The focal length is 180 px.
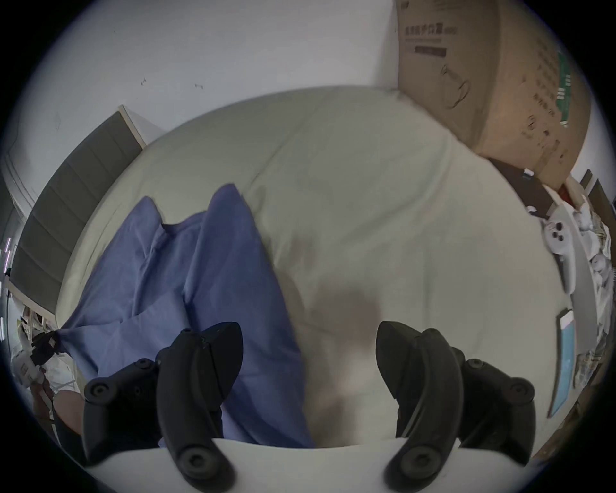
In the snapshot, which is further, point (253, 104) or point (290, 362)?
point (253, 104)

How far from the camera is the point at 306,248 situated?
17.0 cm

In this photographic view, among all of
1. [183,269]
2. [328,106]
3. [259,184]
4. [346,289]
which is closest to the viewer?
[346,289]

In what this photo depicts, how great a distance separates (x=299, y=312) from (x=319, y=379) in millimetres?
56

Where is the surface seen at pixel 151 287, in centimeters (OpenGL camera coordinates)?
(-19.3, -5.0, -16.7)

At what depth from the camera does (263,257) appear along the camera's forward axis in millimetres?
168

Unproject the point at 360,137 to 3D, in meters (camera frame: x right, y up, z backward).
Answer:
(0.093, 0.191, -0.275)

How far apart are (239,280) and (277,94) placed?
2.577 ft

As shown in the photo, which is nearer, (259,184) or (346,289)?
(346,289)

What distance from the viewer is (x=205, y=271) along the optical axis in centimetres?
16.9

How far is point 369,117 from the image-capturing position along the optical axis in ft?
1.07

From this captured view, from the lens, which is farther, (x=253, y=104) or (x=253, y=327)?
(x=253, y=104)

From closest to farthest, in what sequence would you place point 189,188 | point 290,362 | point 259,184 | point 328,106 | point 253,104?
1. point 290,362
2. point 259,184
3. point 189,188
4. point 328,106
5. point 253,104

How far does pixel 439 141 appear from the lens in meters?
0.26

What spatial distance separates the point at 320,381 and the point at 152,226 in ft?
1.02

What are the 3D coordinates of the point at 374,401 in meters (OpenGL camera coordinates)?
(0.049, -0.112, -0.095)

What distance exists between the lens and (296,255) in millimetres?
168

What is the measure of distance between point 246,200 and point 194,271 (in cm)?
10.9

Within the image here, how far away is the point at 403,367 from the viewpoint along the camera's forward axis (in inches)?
2.60

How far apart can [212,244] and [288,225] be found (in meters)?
0.09

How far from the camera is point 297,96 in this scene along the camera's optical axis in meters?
0.51

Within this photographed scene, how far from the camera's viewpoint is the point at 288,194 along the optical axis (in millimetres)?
213

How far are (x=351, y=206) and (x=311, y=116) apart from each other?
316mm
